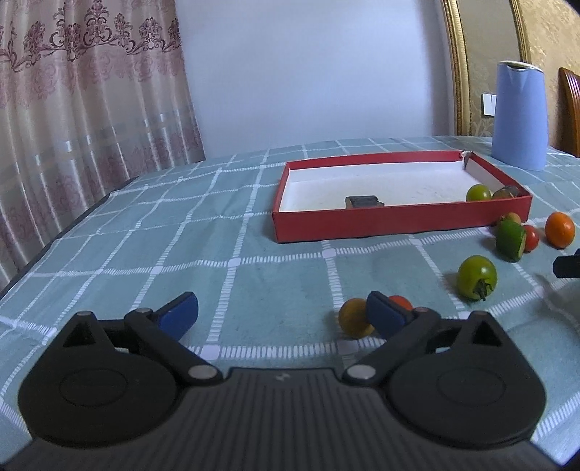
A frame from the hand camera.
Give a pixel on a yellow fruit, and its distance along the optical axis in inches.
(354, 318), 5.8 inches
Compute the depth of the point at (382, 154) in camera coordinates. Give it in inches.
15.5 inches
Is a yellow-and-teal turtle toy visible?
no
distance the point at (207, 312) and the point at (131, 238)
Give it in inches.
8.1 inches
Camera-to-red box at (363, 221) range (inches)?
9.7 inches
